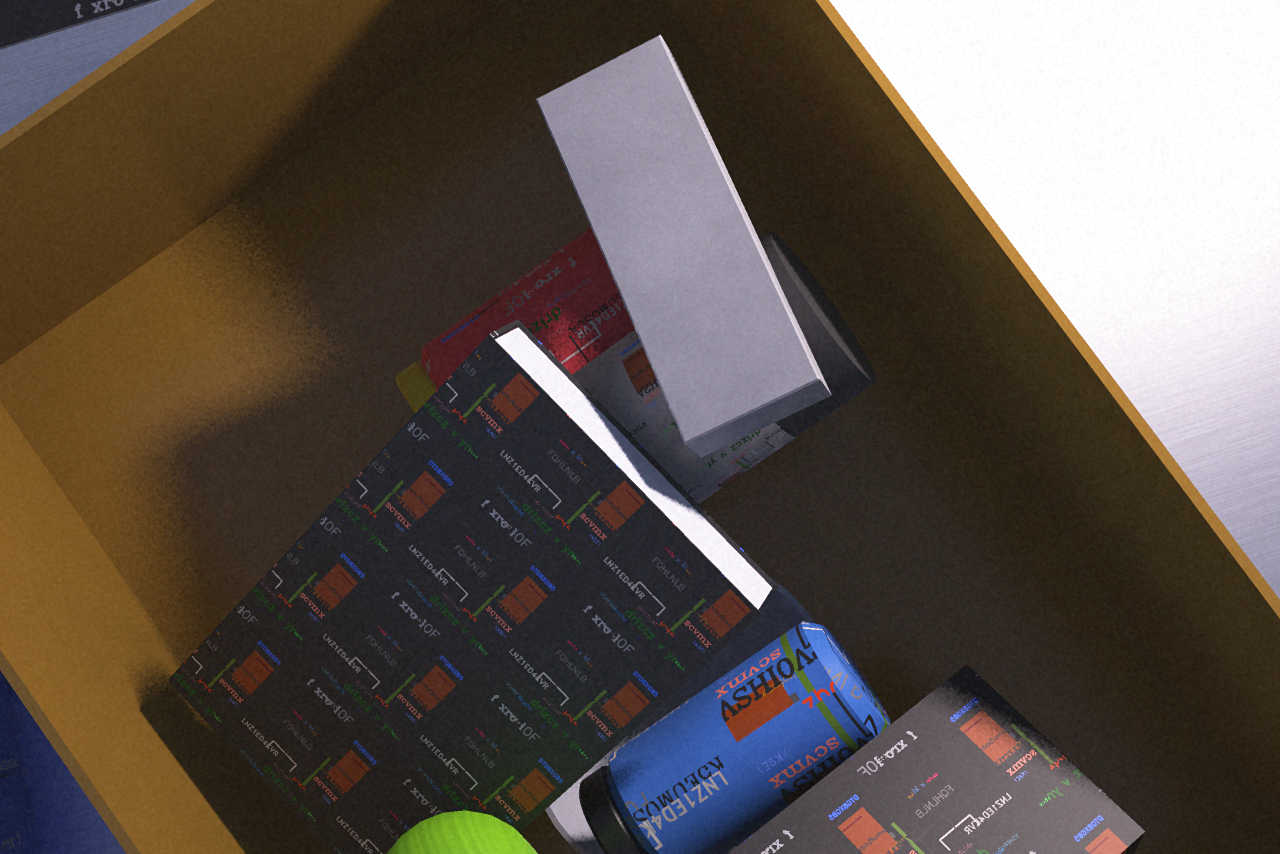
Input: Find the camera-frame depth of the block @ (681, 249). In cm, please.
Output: 67.4
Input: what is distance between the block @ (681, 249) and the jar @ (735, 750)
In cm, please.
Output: 21.2
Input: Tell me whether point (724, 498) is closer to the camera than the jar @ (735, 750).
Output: no
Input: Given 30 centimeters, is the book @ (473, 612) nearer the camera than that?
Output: no
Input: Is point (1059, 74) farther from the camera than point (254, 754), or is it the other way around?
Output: point (1059, 74)
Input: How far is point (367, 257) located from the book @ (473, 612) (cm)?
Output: 25.5
